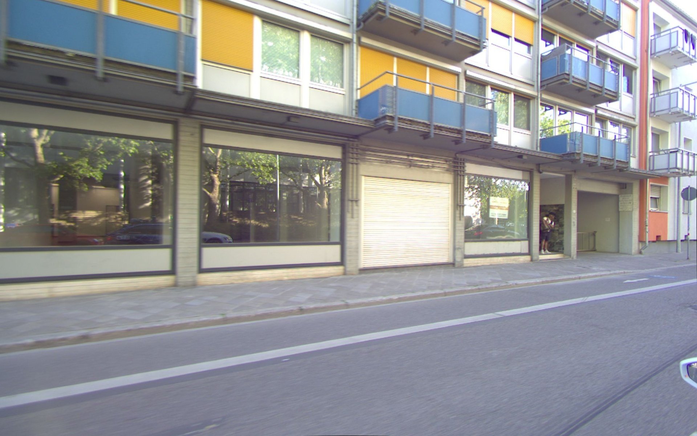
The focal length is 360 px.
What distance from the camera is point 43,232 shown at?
1247cm

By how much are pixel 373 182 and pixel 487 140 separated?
11.4 ft

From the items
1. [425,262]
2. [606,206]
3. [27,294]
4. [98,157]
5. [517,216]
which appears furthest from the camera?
[606,206]

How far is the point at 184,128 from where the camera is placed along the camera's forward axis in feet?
24.5

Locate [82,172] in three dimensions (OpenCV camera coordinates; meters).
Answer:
(-12.41, -2.13, 16.50)

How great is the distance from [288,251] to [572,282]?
24.6ft

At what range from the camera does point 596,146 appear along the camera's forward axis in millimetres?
13086

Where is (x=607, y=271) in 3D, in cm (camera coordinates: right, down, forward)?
(831, 160, 1160)

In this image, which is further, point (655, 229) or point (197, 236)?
point (655, 229)

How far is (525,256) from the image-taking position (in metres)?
13.4

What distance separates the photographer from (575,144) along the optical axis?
1242cm

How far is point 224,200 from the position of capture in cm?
2130

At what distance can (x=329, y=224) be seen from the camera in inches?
397

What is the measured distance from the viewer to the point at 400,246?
1052 cm

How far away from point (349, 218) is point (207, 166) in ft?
24.7

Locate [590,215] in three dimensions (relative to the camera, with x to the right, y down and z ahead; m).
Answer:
(12.76, -0.26, 19.08)

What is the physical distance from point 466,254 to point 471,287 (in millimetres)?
3544

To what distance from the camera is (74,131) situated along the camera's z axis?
6.72m

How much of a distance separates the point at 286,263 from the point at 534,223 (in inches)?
389

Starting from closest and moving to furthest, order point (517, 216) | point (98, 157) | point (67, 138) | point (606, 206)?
1. point (67, 138)
2. point (98, 157)
3. point (517, 216)
4. point (606, 206)

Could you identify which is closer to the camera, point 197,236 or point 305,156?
point 197,236

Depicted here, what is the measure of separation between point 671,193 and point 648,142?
9.80 ft

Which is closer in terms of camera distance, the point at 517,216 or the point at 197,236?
the point at 197,236
